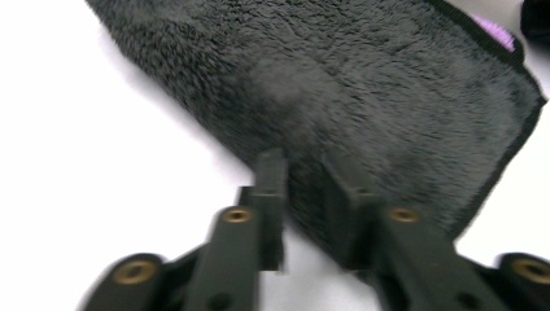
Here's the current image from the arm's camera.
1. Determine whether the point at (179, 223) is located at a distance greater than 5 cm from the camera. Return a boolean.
true
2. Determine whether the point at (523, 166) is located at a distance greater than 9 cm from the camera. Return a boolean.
true
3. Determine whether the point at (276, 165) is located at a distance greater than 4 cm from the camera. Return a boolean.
true
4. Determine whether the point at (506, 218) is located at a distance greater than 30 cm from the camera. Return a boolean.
false
